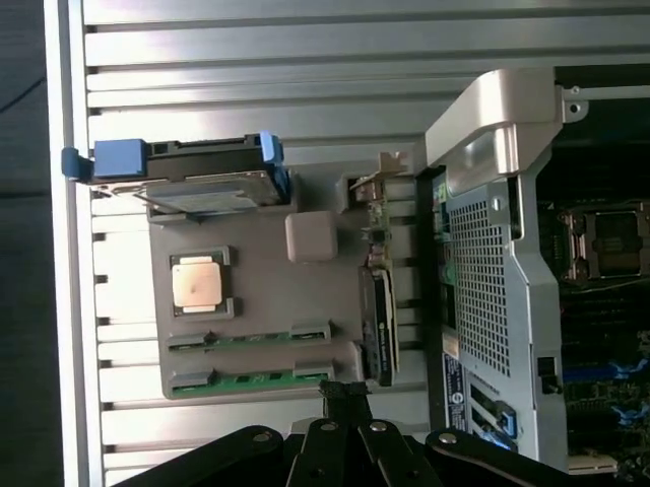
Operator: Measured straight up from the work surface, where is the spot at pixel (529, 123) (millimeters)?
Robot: 167
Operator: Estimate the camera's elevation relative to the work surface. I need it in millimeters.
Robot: 380
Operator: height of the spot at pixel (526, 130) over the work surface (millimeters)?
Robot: 166
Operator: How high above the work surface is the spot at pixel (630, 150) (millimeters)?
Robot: 21
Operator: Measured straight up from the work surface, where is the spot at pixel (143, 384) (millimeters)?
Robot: 0
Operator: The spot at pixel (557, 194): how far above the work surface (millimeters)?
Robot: 19
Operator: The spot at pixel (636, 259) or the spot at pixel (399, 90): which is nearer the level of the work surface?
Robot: spot at pixel (399, 90)
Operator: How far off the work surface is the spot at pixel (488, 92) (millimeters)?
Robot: 163
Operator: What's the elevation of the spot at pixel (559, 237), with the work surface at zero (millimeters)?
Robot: 18
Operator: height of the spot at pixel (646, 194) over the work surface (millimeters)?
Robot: 21
